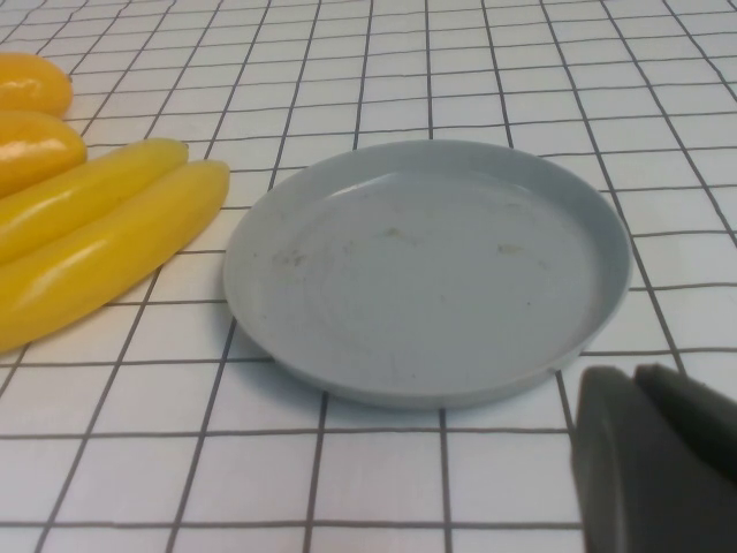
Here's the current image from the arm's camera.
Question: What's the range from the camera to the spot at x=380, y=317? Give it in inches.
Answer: 13.0 inches

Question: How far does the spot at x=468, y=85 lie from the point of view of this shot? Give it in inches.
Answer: 19.7 inches

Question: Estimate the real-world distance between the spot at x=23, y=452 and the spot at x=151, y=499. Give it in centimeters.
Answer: 6.6 centimeters

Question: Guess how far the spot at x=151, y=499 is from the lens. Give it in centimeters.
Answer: 27.0 centimeters

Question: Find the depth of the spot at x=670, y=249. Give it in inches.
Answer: 13.7 inches

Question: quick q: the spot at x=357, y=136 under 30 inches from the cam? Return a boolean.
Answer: True

